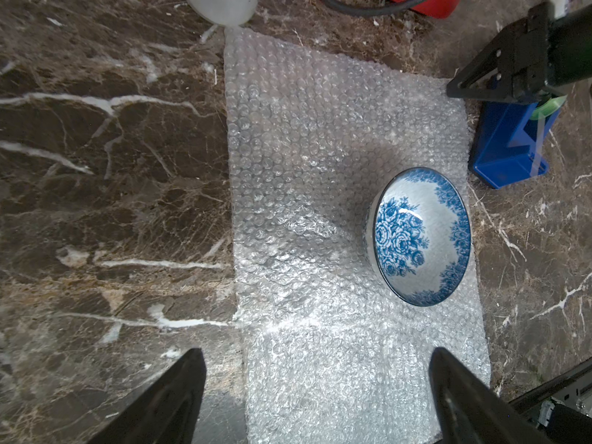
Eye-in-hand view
- Does the camera see the point at column 172, row 94 at a greater distance than the point at column 380, row 325? Write 1 for yes and 0 for no.
- 0
- From the camera's point of view, is the point at column 347, row 213 or the point at column 419, row 305 farther away?
- The point at column 347, row 213
- From where the camera is, is the point at column 309, row 340 the more distant one compared to the point at column 37, row 332? Write 1 for yes and 0 for no.
- 1
- What depth does the camera see the point at column 253, row 361 at? Roughly is fine. Write numbers in words.
- Twenty-one centimetres
